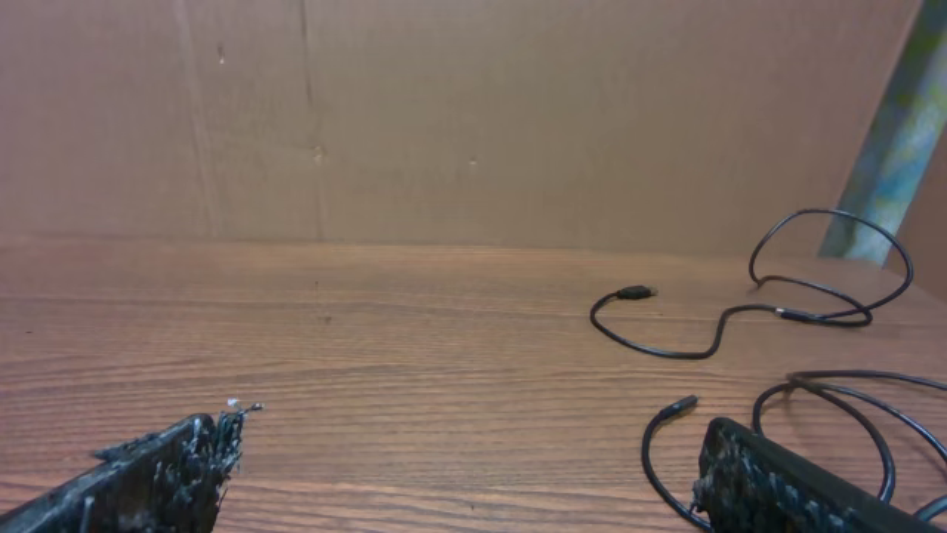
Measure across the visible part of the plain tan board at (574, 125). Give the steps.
Actual size ≈ 64.9 cm
Edges: (321, 125), (867, 125)
Apparent size = 867 - 321 = 546 px
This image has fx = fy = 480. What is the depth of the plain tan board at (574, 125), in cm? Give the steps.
Distance from the camera = focal length × actual size / apparent size = 480 × 64.9 / 546 = 57.1 cm
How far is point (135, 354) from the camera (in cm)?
40.7
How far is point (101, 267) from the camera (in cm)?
55.2
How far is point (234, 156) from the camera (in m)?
0.590
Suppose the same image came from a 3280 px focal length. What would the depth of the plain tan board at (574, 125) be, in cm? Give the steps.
Distance from the camera = focal length × actual size / apparent size = 3280 × 64.9 / 546 = 389.9 cm
